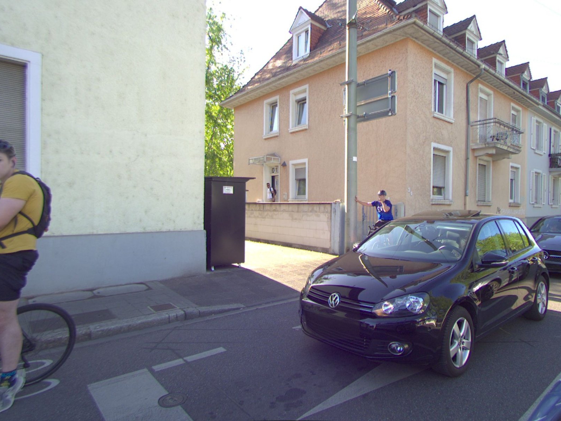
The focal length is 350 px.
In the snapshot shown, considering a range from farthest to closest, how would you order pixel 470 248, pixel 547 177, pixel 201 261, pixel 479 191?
pixel 547 177 > pixel 479 191 > pixel 201 261 > pixel 470 248

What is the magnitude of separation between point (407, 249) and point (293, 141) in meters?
12.1

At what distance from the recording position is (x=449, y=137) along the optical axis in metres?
13.8

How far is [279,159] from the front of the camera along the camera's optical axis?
1746cm

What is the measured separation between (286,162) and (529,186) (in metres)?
14.7

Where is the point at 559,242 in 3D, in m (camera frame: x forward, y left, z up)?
(7.75, -6.36, -0.71)

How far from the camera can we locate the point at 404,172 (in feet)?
39.7

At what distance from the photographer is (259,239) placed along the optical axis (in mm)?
13037

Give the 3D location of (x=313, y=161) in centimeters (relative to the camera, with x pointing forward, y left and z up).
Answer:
(1561, -148, 211)

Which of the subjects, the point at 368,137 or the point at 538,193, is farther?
the point at 538,193

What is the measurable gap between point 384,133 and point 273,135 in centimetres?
675

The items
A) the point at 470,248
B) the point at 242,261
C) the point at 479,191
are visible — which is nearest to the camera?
the point at 470,248

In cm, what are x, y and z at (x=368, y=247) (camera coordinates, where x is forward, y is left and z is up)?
(472, -120, -48)

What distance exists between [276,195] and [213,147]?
11.8m

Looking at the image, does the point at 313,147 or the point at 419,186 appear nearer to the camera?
the point at 419,186

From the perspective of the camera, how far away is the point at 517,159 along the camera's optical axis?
18.6 m

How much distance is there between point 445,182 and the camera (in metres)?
14.1

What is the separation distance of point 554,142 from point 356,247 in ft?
84.3

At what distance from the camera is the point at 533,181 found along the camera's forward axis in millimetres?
20349

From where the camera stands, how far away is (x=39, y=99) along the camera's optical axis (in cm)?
550

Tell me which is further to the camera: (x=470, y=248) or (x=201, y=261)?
(x=201, y=261)

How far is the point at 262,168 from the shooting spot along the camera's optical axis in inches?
742

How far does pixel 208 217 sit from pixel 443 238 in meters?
4.67
